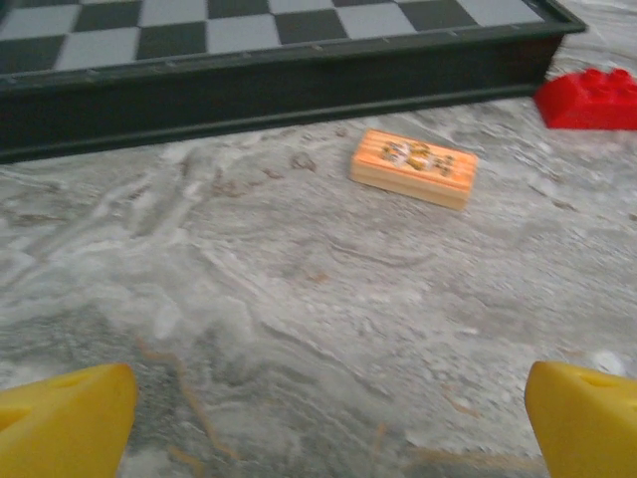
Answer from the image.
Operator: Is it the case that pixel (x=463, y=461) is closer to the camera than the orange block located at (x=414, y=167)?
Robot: Yes
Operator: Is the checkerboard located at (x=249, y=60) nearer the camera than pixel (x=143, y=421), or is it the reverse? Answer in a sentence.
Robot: Pixel (x=143, y=421) is closer.
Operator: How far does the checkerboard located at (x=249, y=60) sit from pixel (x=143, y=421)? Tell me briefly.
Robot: About 0.178m, straight-line.
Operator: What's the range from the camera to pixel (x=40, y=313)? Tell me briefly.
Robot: Roughly 0.166m.
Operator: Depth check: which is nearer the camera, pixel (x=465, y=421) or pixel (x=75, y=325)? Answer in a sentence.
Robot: Pixel (x=465, y=421) is nearer the lens.
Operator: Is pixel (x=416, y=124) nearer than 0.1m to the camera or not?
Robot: No
